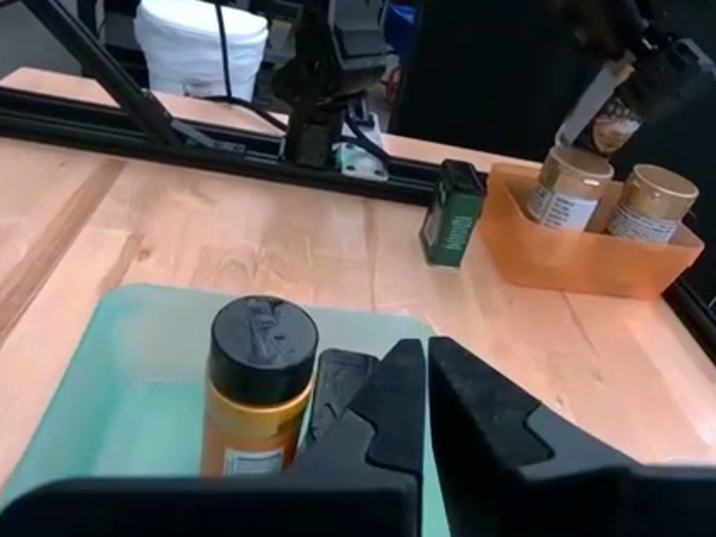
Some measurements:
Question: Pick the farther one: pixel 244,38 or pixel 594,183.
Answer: Pixel 244,38 sits farther back.

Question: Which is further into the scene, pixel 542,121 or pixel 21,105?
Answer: The farther one is pixel 542,121.

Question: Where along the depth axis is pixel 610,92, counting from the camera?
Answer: That's 43.4 cm.

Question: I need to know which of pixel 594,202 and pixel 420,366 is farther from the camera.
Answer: pixel 594,202

